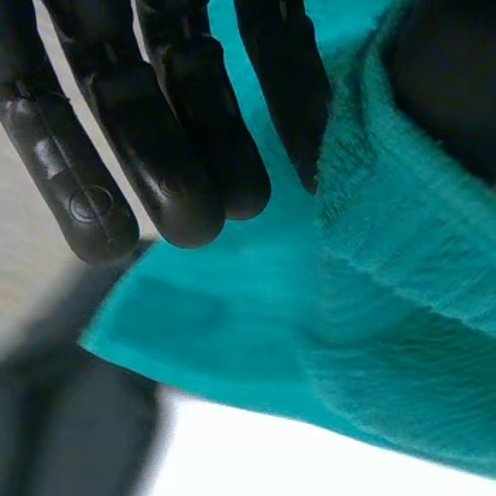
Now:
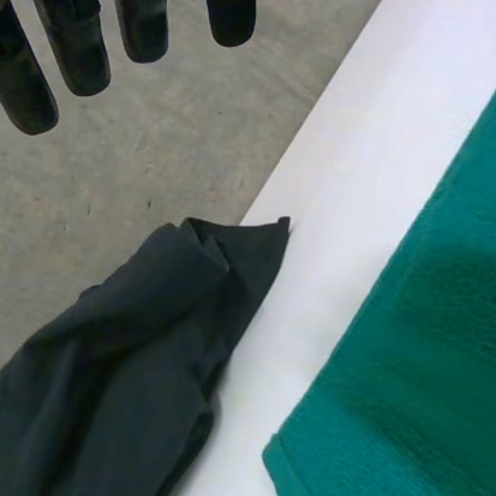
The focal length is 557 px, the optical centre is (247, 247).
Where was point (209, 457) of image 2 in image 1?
[161, 456]
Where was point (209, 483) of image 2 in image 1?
[164, 480]
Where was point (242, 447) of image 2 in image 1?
[187, 440]
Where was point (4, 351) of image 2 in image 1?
out of view
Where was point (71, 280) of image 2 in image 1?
[10, 316]
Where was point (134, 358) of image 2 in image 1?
[76, 378]
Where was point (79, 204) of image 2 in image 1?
[5, 241]
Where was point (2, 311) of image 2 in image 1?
out of view
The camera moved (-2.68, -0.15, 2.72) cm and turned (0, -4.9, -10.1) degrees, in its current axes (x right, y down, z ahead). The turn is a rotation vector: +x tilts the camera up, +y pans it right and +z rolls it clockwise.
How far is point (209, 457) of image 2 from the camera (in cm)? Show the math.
In image 1: (161, 456)
Lens distortion: small
Without the rotation = (161, 456) rotated by (0, 4.9, 10.1) degrees = (174, 440)
Shift in x = 174 − 209 = -35 px
Pixels from centre = 174 − 247 = -73 px
Depth = (focal length × move right − pixels from centre × move ahead) ÷ shift = (557 × (-2.68) − (-73) × 2.72) ÷ (-35) = (-1492.76 − (-198.56)) ÷ (-35) = -1294.2 ÷ (-35) = 37.0 cm
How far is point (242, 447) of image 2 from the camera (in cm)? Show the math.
In image 1: (187, 440)
Lens distortion: small
Without the rotation = (187, 440) rotated by (0, 4.9, 10.1) degrees = (202, 429)
Shift in x = 202 − 242 = -40 px
Pixels from centre = 202 − 247 = -45 px
Depth = (focal length × move right − pixels from centre × move ahead) ÷ shift = (557 × (-2.68) − (-45) × 2.72) ÷ (-40) = (-1492.76 − (-122.4)) ÷ (-40) = -1370.36 ÷ (-40) = 34.3 cm
